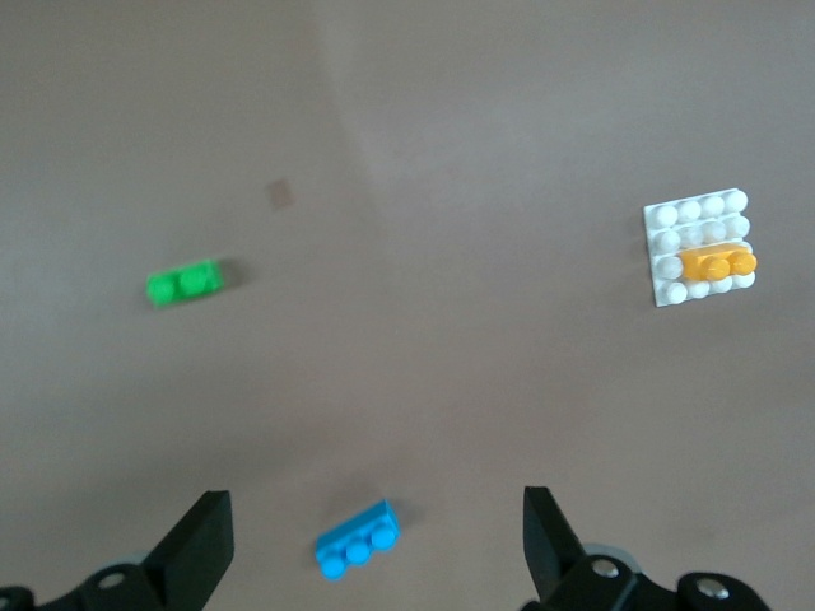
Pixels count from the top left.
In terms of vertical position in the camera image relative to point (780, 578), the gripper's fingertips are further up.
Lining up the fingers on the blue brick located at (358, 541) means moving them 50mm to the left and 232mm down.
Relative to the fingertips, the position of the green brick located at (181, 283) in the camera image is higher.
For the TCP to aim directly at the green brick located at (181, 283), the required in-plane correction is 220mm to the left and 61mm up.
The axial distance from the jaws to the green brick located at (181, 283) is 333mm.
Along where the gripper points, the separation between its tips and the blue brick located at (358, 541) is 373mm.
